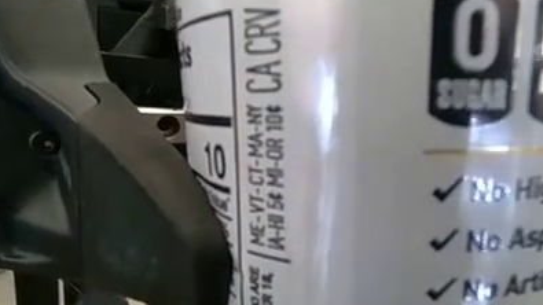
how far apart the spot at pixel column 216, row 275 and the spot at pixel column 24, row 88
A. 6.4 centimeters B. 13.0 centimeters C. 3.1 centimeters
A.
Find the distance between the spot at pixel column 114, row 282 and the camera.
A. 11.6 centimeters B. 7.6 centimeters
B.
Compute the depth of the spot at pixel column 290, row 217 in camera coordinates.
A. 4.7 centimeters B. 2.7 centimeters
A.
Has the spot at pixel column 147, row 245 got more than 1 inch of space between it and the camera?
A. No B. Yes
B.
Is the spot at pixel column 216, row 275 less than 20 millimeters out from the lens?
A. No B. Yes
A.
